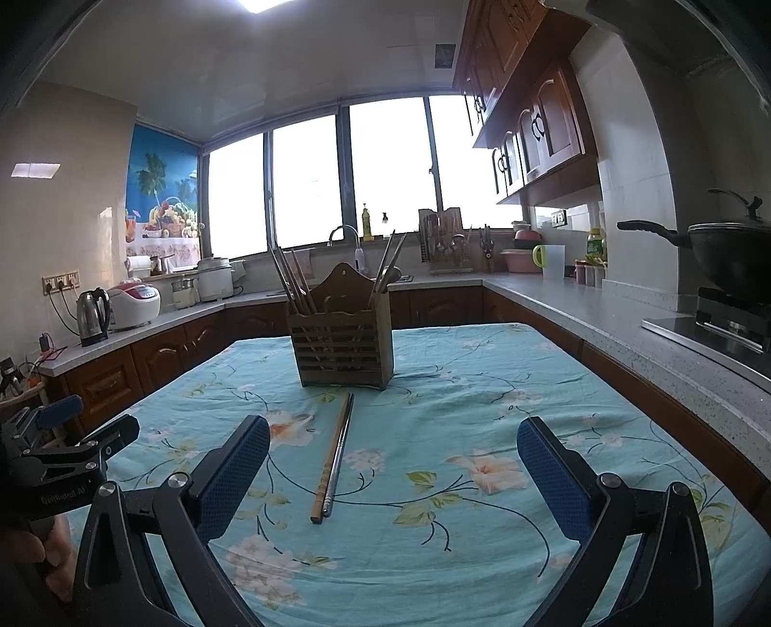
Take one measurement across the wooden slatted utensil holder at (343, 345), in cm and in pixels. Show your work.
Actual span ≈ 18.8 cm
Edges: (336, 266), (343, 384)
Span in pixels = √((343 - 336)² + (384 - 266)²) = 118 px
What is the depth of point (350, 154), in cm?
194.0
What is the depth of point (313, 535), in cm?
17.5
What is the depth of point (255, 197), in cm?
206.6
